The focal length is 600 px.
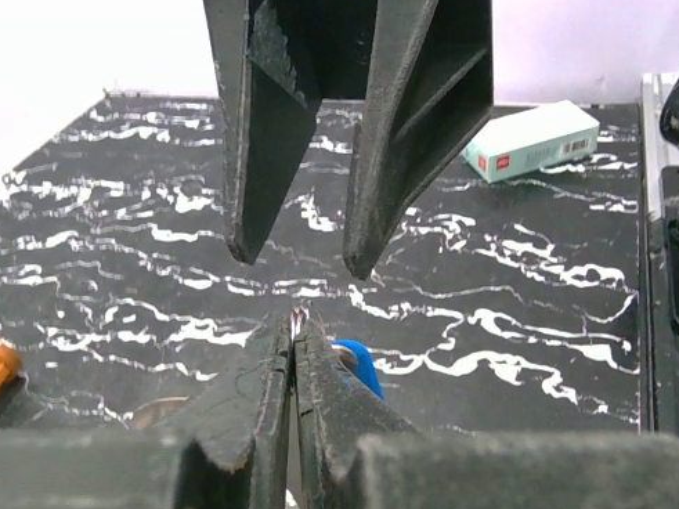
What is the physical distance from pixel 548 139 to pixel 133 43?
1.994 ft

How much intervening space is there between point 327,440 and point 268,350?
4.3 centimetres

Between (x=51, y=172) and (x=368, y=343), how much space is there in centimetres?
49.2

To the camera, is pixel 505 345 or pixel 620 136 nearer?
pixel 505 345

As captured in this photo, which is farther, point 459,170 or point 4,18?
point 4,18

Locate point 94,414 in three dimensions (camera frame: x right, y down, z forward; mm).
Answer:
(-174, 114, 414)

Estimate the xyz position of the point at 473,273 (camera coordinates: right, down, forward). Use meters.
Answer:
(0.106, 0.015, 0.482)

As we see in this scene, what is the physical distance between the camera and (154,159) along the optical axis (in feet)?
2.286

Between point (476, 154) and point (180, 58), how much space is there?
0.487 meters

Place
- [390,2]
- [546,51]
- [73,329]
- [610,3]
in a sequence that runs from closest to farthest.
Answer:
[390,2] < [73,329] < [610,3] < [546,51]

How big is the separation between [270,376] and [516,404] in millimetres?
317

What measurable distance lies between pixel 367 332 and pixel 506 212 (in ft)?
0.601

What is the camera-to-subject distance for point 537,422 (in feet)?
1.219

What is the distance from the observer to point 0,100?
72.3 cm

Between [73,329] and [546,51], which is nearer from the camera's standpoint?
[73,329]

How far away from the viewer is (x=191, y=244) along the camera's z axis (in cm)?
55.7

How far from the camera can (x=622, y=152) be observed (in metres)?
0.588

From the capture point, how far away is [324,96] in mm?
214

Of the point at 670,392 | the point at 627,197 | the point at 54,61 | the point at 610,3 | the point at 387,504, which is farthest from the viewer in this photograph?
the point at 54,61

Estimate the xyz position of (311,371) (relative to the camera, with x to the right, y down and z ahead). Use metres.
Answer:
(-0.005, 0.020, 0.103)

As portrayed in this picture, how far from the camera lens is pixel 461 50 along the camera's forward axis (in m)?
0.178

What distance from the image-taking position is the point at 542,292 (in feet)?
1.499

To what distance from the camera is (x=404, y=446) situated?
3.3 centimetres
